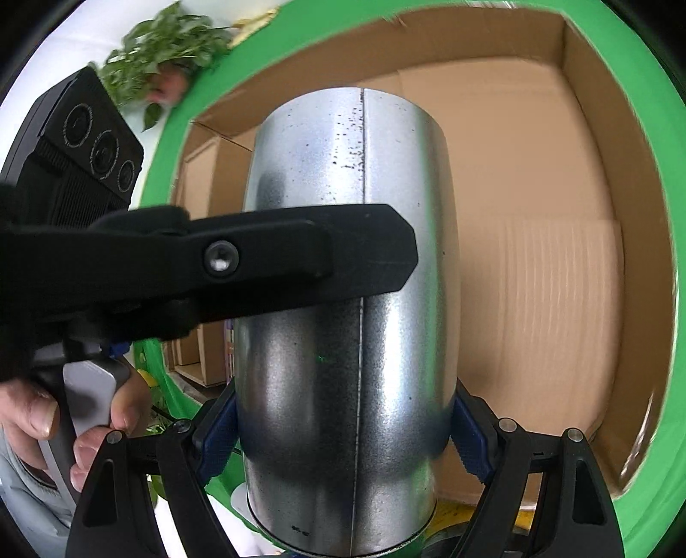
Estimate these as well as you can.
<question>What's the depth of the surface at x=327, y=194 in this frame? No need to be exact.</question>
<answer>7 centimeters</answer>
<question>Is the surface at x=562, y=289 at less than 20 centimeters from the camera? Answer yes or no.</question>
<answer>Yes</answer>
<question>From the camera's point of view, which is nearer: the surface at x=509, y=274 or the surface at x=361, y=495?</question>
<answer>The surface at x=361, y=495</answer>
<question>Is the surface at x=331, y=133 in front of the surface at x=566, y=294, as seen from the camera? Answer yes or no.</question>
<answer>Yes</answer>
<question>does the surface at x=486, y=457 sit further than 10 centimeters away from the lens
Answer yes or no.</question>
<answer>No</answer>
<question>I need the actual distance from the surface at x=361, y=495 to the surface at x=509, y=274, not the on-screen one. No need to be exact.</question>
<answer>15 centimeters</answer>
